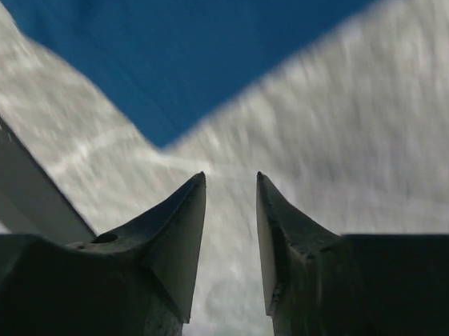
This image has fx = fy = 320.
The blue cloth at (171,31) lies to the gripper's left.
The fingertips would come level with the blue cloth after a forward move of 6.9 centimetres.
